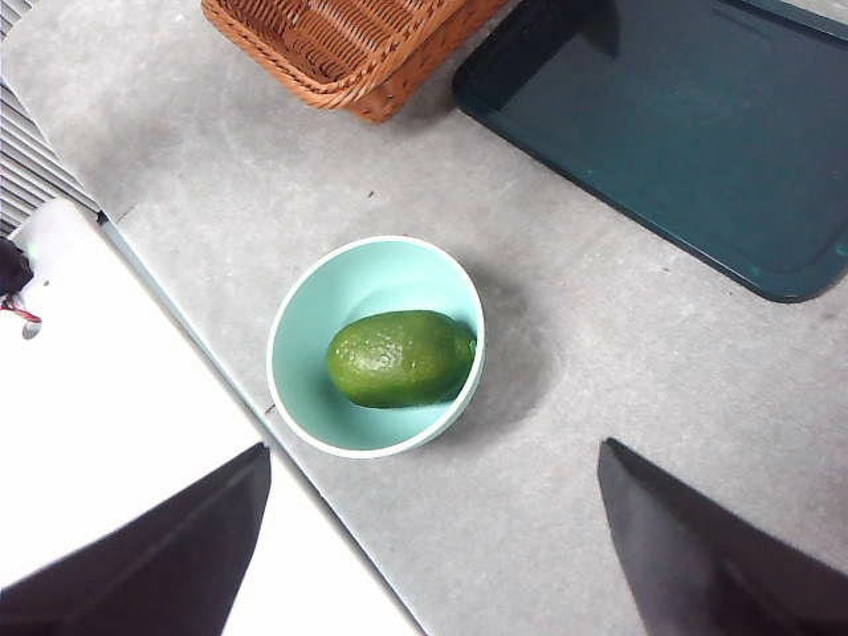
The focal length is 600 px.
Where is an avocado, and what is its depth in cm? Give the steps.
Pixel: (400, 358)
Opposite edges: (398, 312), (403, 407)
Apparent span = sqrt((403 - 398)^2 + (407 - 312)^2) = 95 px
Real span ≈ 5.1 cm
Distance = focal length * real span / apparent span = 600 * 5.1 / 95 = 32.2 cm
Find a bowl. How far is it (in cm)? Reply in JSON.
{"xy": [308, 319], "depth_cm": 34.0}
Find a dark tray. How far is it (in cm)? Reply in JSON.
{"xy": [690, 146], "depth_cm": 34.8}
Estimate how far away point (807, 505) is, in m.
0.273
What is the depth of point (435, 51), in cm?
40.7
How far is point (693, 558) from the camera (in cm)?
8.5
